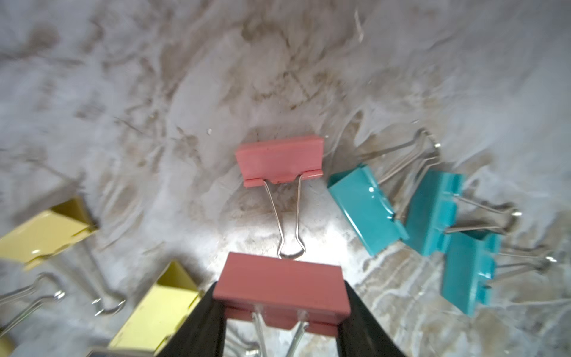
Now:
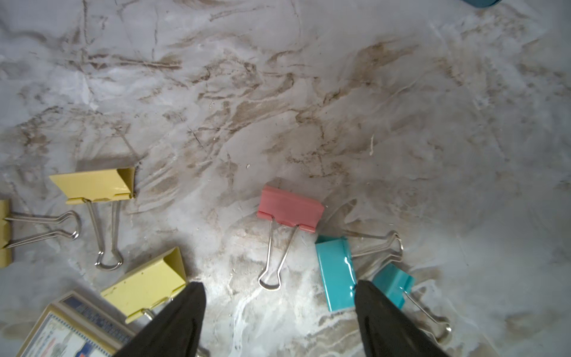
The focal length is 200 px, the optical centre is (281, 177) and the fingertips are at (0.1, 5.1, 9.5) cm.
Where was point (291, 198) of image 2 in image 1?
[278, 147]
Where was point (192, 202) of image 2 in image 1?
[164, 204]
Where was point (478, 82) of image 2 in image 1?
out of view
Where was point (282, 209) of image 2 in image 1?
[272, 165]
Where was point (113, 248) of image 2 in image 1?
[107, 291]
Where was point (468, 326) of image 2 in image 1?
[539, 200]
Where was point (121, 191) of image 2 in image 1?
[76, 230]
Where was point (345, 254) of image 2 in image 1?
[369, 184]
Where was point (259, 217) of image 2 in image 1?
[249, 186]
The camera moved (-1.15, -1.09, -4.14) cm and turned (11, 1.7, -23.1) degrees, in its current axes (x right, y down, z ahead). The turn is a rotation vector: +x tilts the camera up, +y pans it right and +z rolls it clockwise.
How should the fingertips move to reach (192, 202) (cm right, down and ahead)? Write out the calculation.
In image 1: (164, 204)
Lens distortion: small
With the camera's turn undone = (164, 204) rotated by (-11, -1.7, 23.1) degrees = (144, 192)
Disparity in x = 144 - 192 = -48 px
Pixels from centre = 144 - 281 = -137 px
Depth = (focal length × move right - pixels from centre × move ahead) / disparity = (200 × (-1.15) - (-137) × (-4.14)) / (-48) = (-230 - 567.18) / (-48) = -797.18 / (-48) = 16.6 cm
Right of the camera ≈ -7.4 cm
Down from the camera ≈ 1.9 cm
From the fingertips = (right, down, depth) - fingertips = (-7.4, 1.9, 16.6) - (0.1, 5.1, 9.5) = (-7.5, -3.2, 7.1) cm
Between the fingers? no
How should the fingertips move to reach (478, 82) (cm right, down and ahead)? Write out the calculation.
In image 1: out of view, so can't triangulate
Depth by eye ≈ 18.0 cm
Right of the camera ≈ 17.8 cm
Down from the camera ≈ -8.0 cm
From the fingertips = (right, down, depth) - fingertips = (17.8, -8.0, 18.0) - (0.1, 5.1, 9.5) = (17.7, -13.1, 8.5) cm
Between the fingers? no
